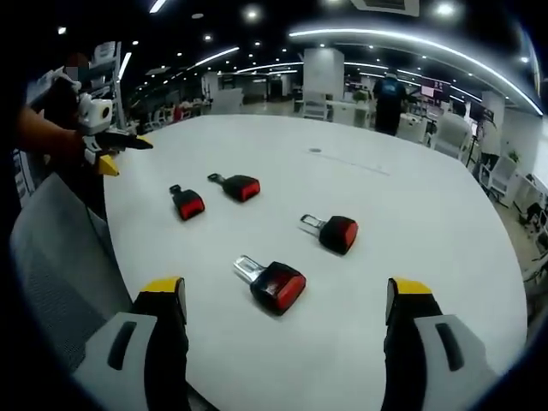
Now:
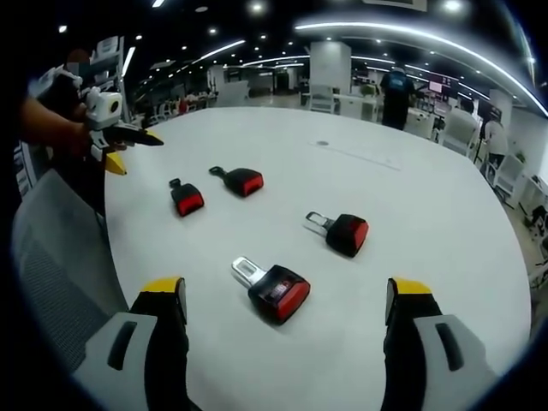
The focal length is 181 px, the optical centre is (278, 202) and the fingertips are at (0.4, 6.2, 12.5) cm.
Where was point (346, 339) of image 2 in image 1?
[343, 331]
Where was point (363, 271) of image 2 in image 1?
[354, 266]
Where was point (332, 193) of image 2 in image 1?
[325, 197]
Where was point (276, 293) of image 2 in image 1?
[275, 287]
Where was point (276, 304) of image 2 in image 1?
[275, 296]
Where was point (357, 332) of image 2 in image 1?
[352, 322]
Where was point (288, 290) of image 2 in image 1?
[286, 283]
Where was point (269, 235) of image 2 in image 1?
[266, 236]
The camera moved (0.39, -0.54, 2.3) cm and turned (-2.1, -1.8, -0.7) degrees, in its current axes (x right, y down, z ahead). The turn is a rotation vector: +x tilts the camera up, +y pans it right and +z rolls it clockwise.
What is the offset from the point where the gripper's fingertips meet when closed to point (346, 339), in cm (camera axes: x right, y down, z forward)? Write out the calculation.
Same point in image 1: (343, 331)
Lens distortion: too large to triangulate
Estimated depth ≈ 13.8 cm
Right of the camera ≈ 7.0 cm
Down from the camera ≈ 14.1 cm
Offset = (right, down, depth) - fingertips = (7.0, 14.1, 13.8) - (0.4, 6.2, 12.5) = (6.6, 7.9, 1.3) cm
Between the fingers? no
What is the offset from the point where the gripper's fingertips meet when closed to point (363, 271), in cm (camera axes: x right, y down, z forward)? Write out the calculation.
Same point in image 1: (354, 266)
Lens distortion: noticeable, but triangulation still works here
Corrected for the turn = (354, 266) rotated by (2.1, 1.8, 0.7) degrees = (359, 260)
Shift in y = 260 - 271 = -11 px
Pixels from centre = 260 - 202 = 58 px
Depth = (focal length · move down - pixels from centre · move ahead) / shift = (181 · (-0.54) - 58 · 2.3) / (-11) = (-97.74 - 133.4) / (-11) = -231.14 / (-11) = 21.0 cm
Right of the camera ≈ 11.2 cm
Down from the camera ≈ 9.1 cm
Offset = (right, down, depth) - fingertips = (11.2, 9.1, 21.0) - (0.4, 6.2, 12.5) = (10.8, 2.9, 8.5) cm
Between the fingers? no
